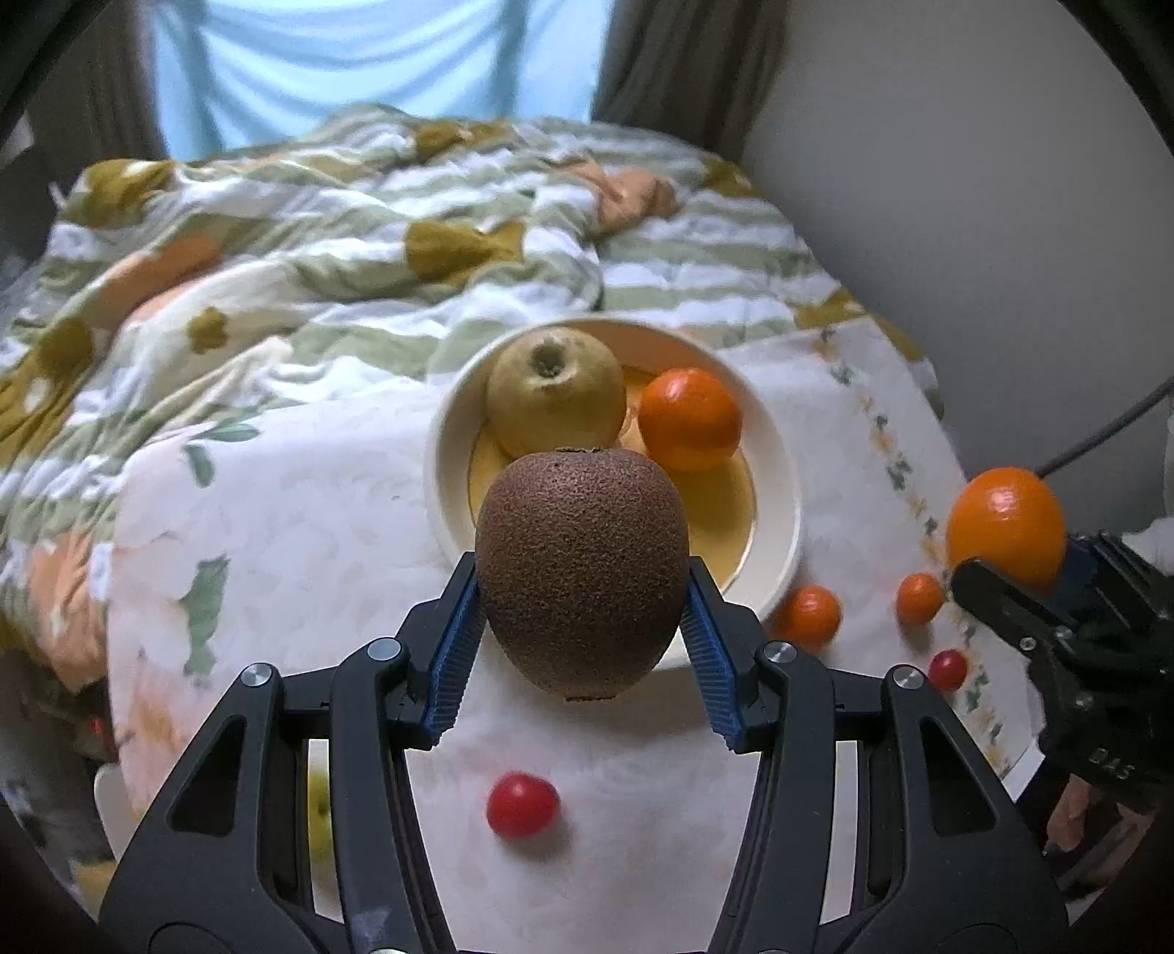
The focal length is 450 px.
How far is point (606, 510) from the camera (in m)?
0.096
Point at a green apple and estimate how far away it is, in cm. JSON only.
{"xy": [556, 392], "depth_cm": 19.9}
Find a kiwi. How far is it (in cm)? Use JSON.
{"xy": [580, 534], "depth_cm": 9.3}
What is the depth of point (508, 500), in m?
0.099
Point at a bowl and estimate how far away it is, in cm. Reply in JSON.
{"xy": [768, 564], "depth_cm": 21.8}
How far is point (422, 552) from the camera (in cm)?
21.3
